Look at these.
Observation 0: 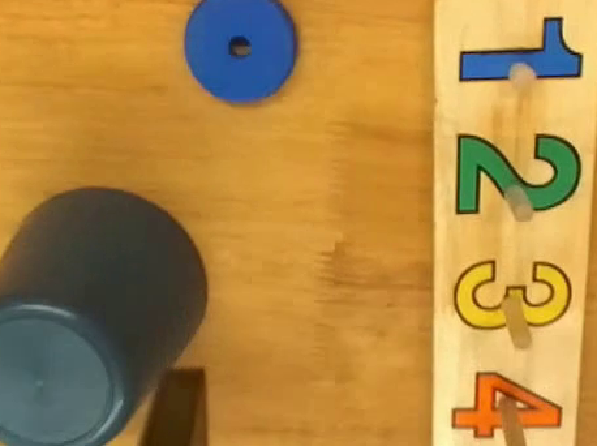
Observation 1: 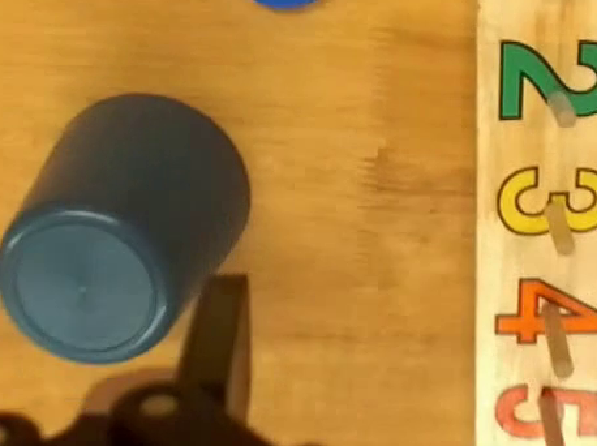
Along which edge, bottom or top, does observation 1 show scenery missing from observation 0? bottom
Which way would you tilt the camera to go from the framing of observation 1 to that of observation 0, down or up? up
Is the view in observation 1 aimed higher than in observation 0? no
